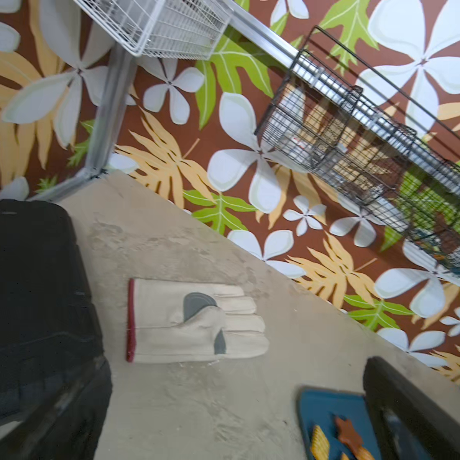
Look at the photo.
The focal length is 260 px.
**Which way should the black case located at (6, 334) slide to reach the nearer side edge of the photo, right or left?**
left

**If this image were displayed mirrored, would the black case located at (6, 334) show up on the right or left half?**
right

